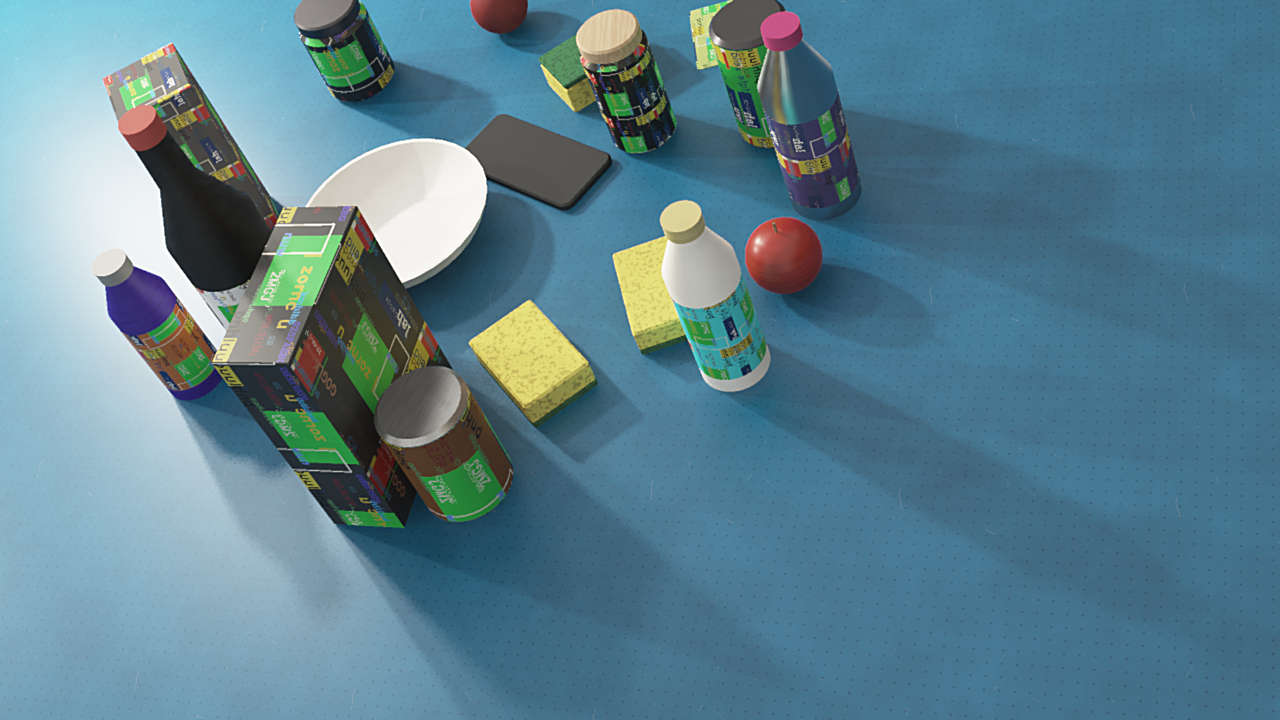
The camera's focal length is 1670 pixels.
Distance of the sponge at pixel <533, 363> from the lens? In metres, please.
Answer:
roughly 1.33 m
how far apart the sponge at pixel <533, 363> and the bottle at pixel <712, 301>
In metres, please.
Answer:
roughly 0.19 m
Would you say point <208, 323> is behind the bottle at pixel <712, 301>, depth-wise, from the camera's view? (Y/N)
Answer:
Y
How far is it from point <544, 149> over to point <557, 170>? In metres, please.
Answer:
roughly 0.03 m
